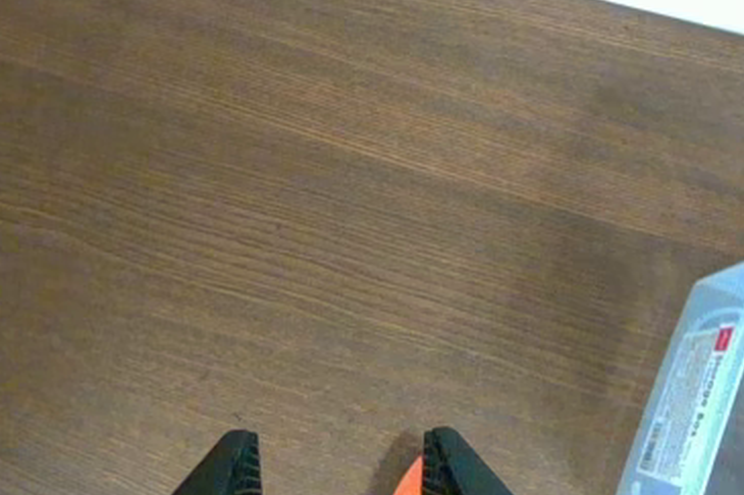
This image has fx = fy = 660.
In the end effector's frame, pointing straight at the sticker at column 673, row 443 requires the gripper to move down.
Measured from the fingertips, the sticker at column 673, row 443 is 291 mm away.
